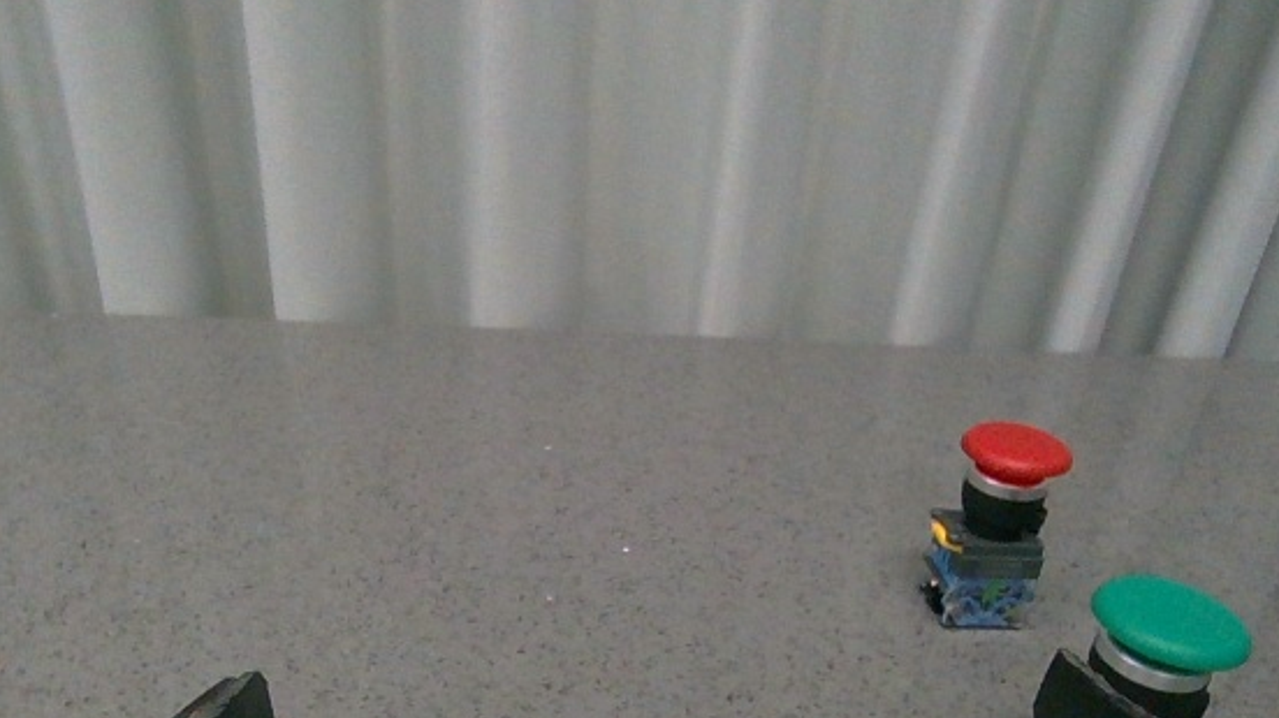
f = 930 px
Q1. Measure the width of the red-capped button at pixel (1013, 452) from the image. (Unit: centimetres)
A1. 3.6 cm

